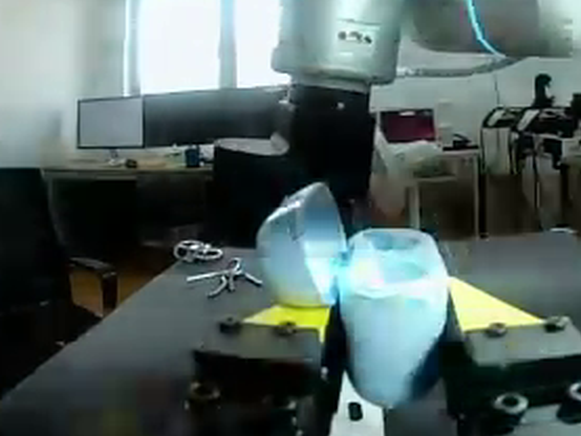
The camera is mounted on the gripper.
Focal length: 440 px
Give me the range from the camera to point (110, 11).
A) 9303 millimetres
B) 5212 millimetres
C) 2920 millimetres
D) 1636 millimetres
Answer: C) 2920 millimetres
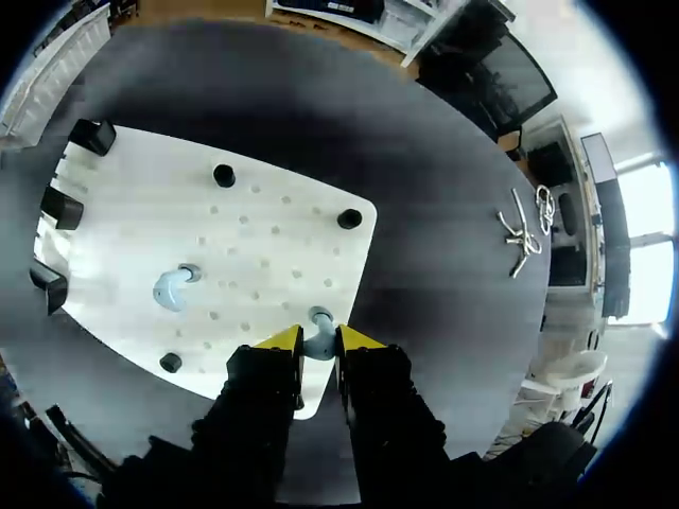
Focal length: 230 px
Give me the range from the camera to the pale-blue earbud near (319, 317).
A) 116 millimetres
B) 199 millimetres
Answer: A) 116 millimetres
